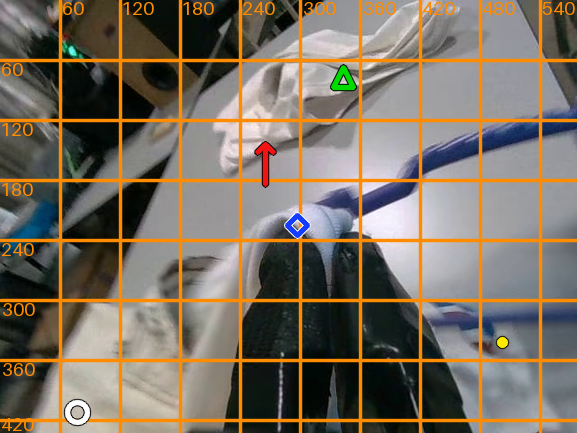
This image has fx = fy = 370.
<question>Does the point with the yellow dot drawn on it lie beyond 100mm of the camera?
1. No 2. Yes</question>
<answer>2</answer>
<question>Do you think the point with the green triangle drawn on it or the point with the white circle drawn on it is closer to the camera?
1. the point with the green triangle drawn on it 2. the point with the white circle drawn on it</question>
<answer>2</answer>
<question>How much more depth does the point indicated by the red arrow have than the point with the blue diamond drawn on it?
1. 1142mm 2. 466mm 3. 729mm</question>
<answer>2</answer>
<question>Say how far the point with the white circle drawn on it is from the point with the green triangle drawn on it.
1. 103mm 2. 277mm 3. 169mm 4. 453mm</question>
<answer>4</answer>
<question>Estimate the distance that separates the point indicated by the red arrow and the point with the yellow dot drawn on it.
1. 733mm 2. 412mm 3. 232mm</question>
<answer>2</answer>
